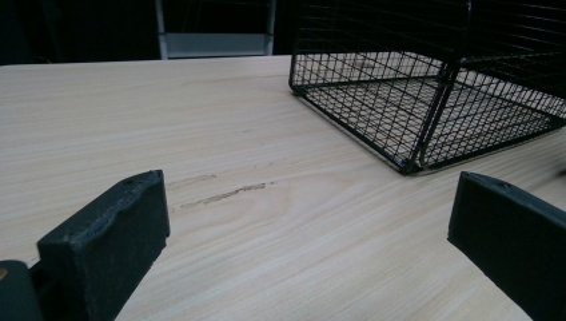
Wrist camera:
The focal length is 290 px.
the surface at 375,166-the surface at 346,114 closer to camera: The surface at 375,166.
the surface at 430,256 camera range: 0.178m.
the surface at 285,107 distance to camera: 0.354m.
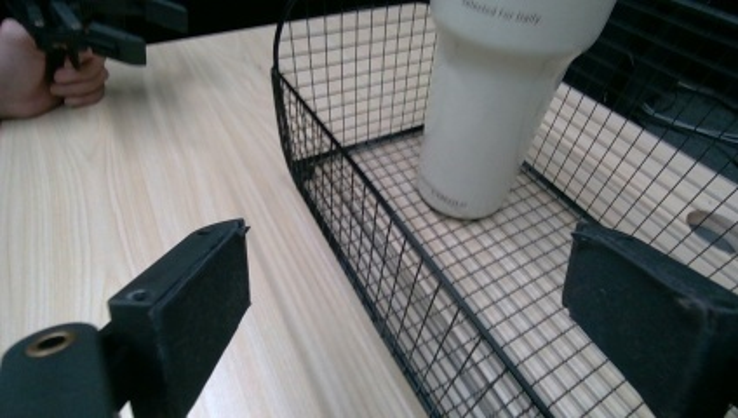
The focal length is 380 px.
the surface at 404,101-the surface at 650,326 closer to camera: The surface at 650,326.
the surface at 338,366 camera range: 0.229m.
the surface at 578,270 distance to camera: 0.090m.
